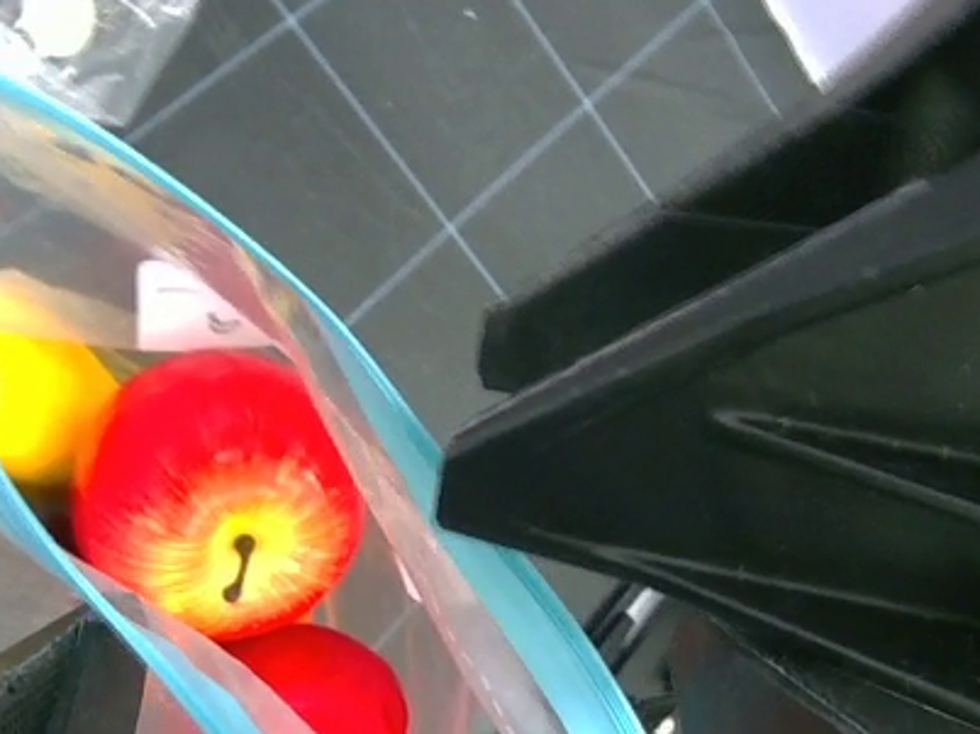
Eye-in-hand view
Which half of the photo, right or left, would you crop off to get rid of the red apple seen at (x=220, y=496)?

left

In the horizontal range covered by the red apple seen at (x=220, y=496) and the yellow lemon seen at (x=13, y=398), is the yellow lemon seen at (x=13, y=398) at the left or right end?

left

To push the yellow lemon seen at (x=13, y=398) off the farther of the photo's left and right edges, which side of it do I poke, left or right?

left

